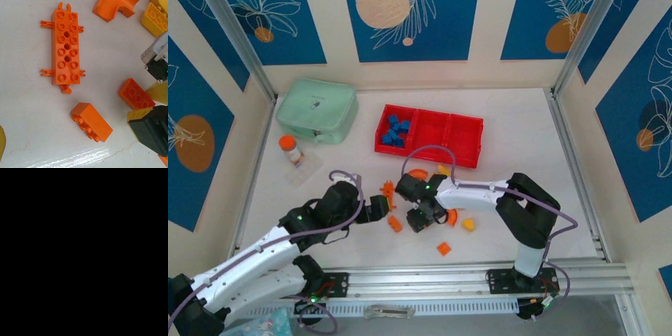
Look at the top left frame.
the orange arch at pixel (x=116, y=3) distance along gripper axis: 21.9 centimeters.
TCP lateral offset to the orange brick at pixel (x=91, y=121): Right 0.4 centimeters.
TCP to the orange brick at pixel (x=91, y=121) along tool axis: 8.5 centimeters.
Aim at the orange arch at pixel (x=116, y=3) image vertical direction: Up.
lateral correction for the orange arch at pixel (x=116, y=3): Right.
